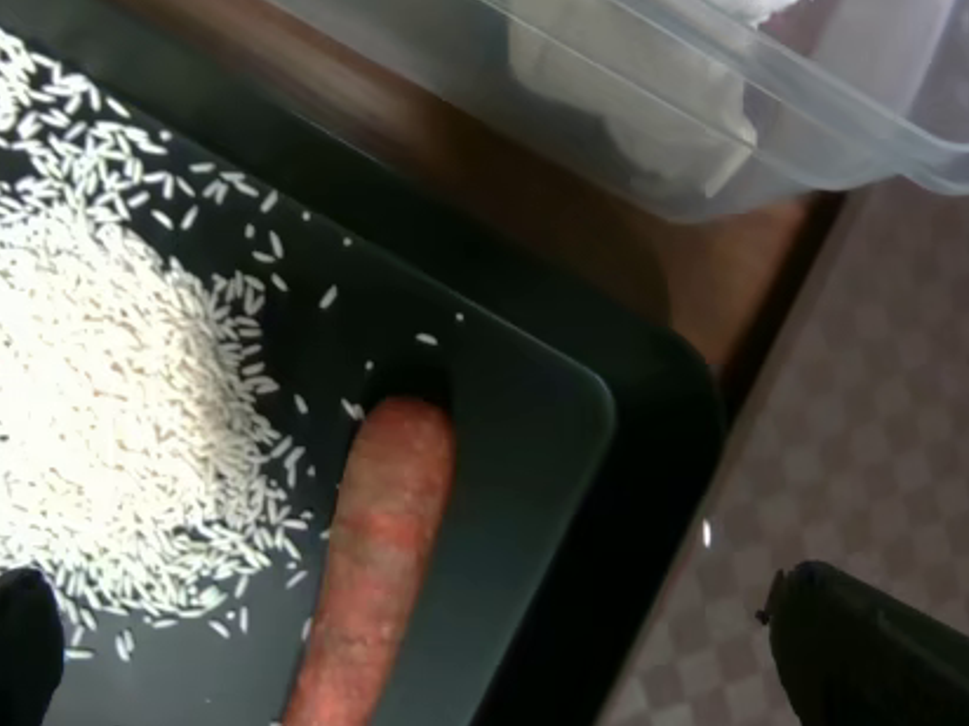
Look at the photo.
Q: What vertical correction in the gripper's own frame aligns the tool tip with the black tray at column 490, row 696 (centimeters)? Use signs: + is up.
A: -11.1
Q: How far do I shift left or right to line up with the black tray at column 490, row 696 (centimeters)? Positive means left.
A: -2.3
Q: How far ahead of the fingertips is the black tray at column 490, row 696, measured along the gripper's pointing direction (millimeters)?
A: 76
